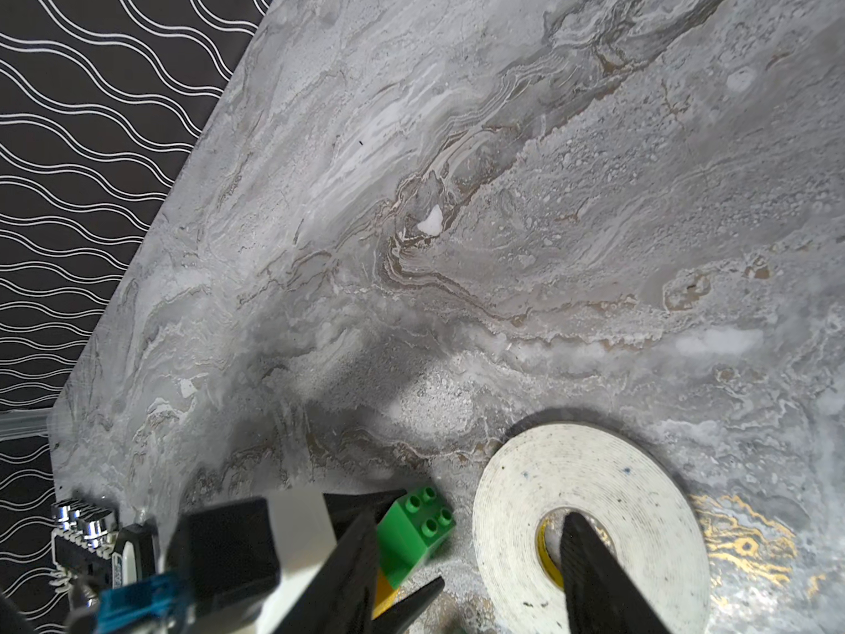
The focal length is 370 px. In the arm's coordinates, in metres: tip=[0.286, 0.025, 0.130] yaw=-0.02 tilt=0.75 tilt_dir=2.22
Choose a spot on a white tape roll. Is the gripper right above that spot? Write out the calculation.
White tape roll: pixel (566, 464)
Going straight down, the gripper lands at: (581, 451)
Offset right in the image ≈ -0.008 m
Offset up in the image ≈ -0.007 m
Image right, in the arm's axes = (cos(yaw), sin(yaw)) = (cos(-0.02), sin(-0.02)) = (1.000, -0.020)
Image up, in the arm's axes = (-sin(yaw), cos(yaw)) = (0.020, 1.000)
Move = offset right × image right + offset up × image up = -0.008 × (1.000, -0.020) + (-0.007) × (0.020, 1.000) = (-0.008, -0.007) m
New position = tip + move = (0.286, 0.025) + (-0.008, -0.007) = (0.278, 0.018) m
Length of the move = √((-0.008)² + (-0.007)²) = 0.011 m
Lined up (within 0.02 m)? 0.011 < 0.02, so yes
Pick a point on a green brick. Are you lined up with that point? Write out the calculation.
Green brick: pixel (415, 527)
Going straight down, the gripper lands at: (581, 451)
Offset right in the image ≈ -0.094 m
Offset up in the image ≈ -0.049 m
Image right, in the arm's axes = (cos(yaw), sin(yaw)) = (cos(-0.02), sin(-0.02)) = (1.000, -0.020)
Image up, in the arm's axes = (-sin(yaw), cos(yaw)) = (0.020, 1.000)
Move = offset right × image right + offset up × image up = -0.094 × (1.000, -0.020) + (-0.049) × (0.020, 1.000) = (-0.095, -0.047) m
New position = tip + move = (0.286, 0.025) + (-0.095, -0.047) = (0.191, -0.022) m
Length of the move = √((-0.095)² + (-0.047)²) = 0.106 m
Lined up (within 0.02 m)? 0.106 ≥ 0.02, so no
